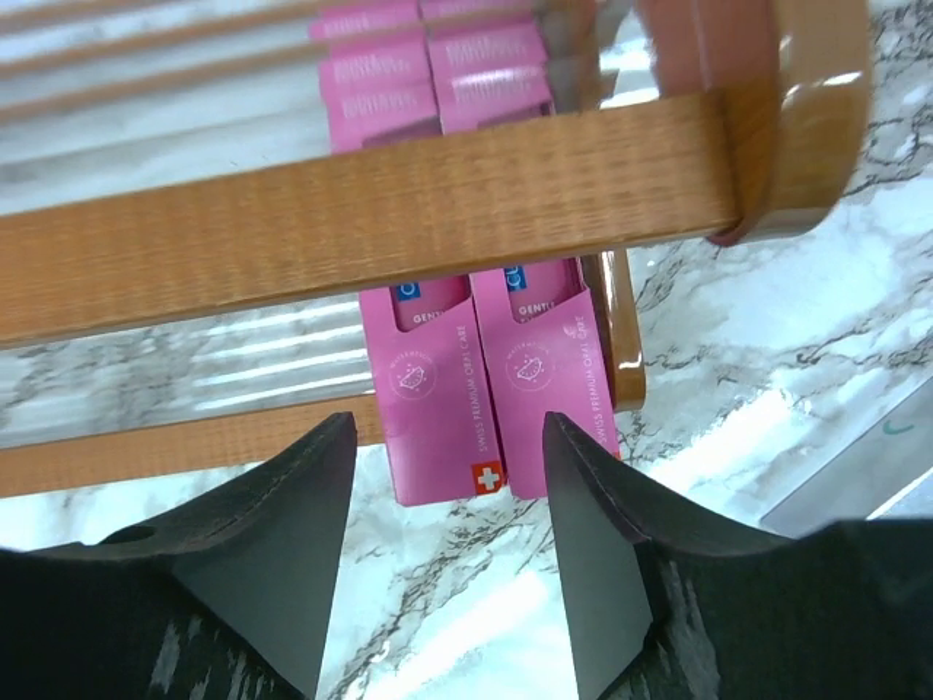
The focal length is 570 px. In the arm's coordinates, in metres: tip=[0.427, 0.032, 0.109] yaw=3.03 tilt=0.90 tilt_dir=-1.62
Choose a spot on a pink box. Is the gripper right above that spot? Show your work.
Pink box: at (545, 358)
Spot straight below the gripper: (460, 417)
Gap right in the image ≈ 0.027 m
Gap up in the image ≈ 0.018 m
Image right, in the arm's axes = (cos(yaw), sin(yaw)) = (cos(3.03), sin(3.03)) = (-0.994, 0.111)
Image up, in the arm's axes = (-sin(yaw), cos(yaw)) = (-0.111, -0.994)
Move = gap right × image right + gap up × image up = 0.027 × (-0.994, 0.111) + 0.018 × (-0.111, -0.994) = (-0.029, -0.015) m
New position = tip + move = (0.427, 0.032) + (-0.029, -0.015) = (0.398, 0.017) m
Length of the move = √((-0.029)² + (-0.015)²) = 0.033 m
Lined up (within 0.02 m)? 0.033 ≥ 0.02, so no
